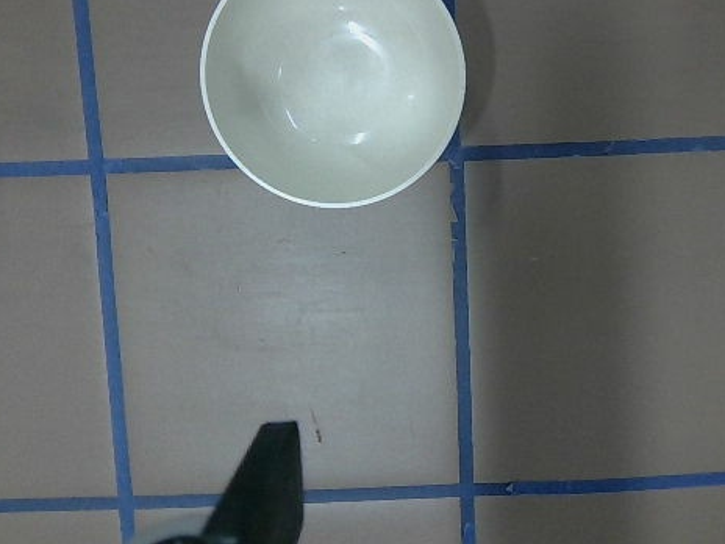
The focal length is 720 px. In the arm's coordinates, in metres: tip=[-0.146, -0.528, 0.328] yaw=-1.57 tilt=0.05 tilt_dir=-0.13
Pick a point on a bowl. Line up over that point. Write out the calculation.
Bowl: at (335, 60)
Spot straight below the gripper: (481, 227)
Error right in the picture ~ -0.094 m
Error up in the picture ~ 0.114 m
Picture right, in the arm's axes = (cos(yaw), sin(yaw)) = (cos(-1.57), sin(-1.57)) = (0.001, -1.000)
Picture up, in the arm's axes = (-sin(yaw), cos(yaw)) = (1.000, 0.001)
Move = error right * picture right + error up * picture up = -0.094 * (0.001, -1.000) + 0.114 * (1.000, 0.001) = (0.114, 0.094) m
Goal = tip + move = (-0.146, -0.528) + (0.114, 0.094) = (-0.032, -0.434) m
Length of the move = sqrt(0.114**2 + 0.094**2) = 0.148 m
Lined up before moving (within 0.02 m)? 0.148 >= 0.02, so no
